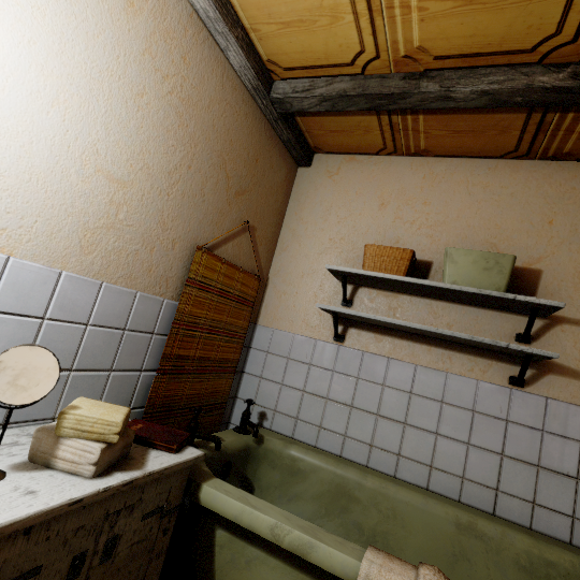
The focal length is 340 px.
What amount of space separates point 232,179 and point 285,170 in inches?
26.7

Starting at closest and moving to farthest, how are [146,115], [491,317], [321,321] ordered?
[146,115] < [491,317] < [321,321]

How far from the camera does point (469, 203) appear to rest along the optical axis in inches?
88.0

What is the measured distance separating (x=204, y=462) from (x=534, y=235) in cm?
226

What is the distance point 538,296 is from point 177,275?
6.81 feet

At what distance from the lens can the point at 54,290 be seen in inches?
51.5

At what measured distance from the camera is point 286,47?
183cm

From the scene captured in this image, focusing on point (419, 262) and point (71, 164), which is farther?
point (419, 262)

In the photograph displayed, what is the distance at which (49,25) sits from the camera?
44.4 inches

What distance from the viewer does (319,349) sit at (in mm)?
2421

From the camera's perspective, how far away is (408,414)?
6.93 ft

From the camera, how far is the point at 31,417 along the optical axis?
133cm

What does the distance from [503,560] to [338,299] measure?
1637 mm

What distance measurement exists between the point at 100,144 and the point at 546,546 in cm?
268

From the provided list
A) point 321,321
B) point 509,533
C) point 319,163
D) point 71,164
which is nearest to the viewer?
point 71,164

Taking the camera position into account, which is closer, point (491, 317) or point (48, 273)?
point (48, 273)

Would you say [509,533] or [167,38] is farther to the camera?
[509,533]

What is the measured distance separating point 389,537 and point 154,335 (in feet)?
5.44

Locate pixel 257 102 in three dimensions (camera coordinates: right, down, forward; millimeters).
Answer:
(-203, -1191, 2158)

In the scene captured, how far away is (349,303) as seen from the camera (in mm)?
2388

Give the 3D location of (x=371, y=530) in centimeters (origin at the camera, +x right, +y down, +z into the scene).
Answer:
(45, 133, 192)

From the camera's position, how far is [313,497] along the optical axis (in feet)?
6.82

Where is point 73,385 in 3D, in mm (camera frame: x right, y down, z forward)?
(-868, 380, 1448)
